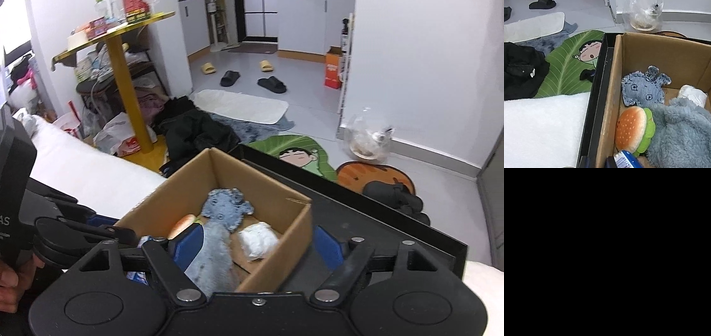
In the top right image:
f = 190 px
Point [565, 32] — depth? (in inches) The depth is 44.6 inches.
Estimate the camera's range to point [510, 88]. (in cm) About 77.9 centimeters.
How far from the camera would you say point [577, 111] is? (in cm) I'd say 26.6 centimeters.
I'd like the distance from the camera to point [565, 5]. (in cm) That's 137.7 centimeters.
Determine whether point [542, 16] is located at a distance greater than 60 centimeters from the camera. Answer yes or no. yes
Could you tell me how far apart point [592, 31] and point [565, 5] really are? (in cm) Straight line: 46.1 centimeters.
